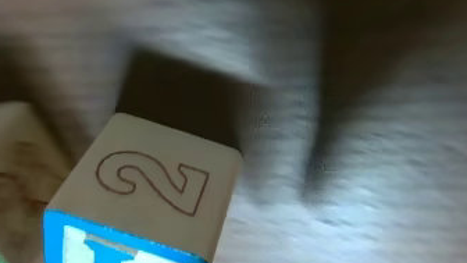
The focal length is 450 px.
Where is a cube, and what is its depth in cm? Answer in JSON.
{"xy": [135, 212], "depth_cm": 8.1}
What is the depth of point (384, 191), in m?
0.10
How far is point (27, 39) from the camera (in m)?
0.09
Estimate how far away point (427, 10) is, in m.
0.07
